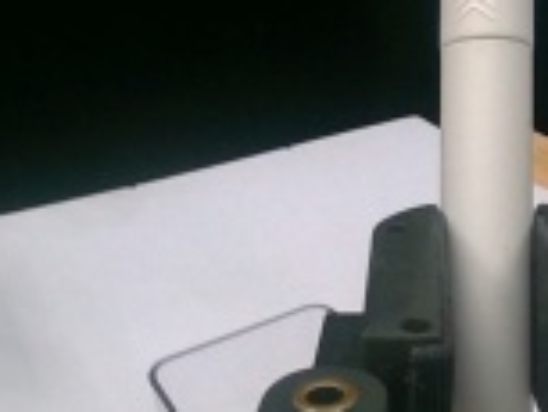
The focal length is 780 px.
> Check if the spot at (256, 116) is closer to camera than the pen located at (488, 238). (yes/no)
No.
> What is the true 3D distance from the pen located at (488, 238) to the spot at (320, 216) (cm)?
Looks like 44.5 cm.
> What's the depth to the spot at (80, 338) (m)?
The spot at (80, 338) sits about 0.428 m away.
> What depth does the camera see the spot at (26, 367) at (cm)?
It's about 41.1 cm away.
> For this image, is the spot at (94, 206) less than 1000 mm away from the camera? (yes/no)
Yes.
